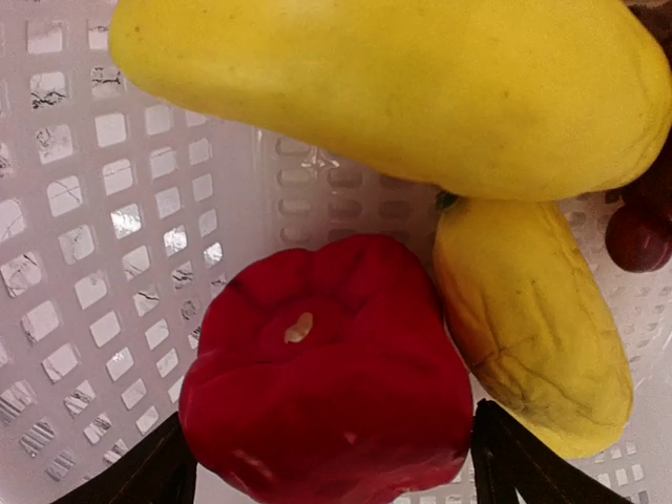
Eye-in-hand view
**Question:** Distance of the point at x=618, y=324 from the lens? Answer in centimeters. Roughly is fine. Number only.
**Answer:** 12

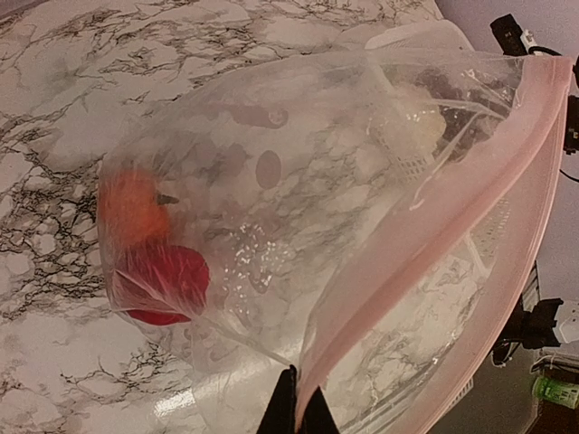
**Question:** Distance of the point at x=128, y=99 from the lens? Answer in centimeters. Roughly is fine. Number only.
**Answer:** 30

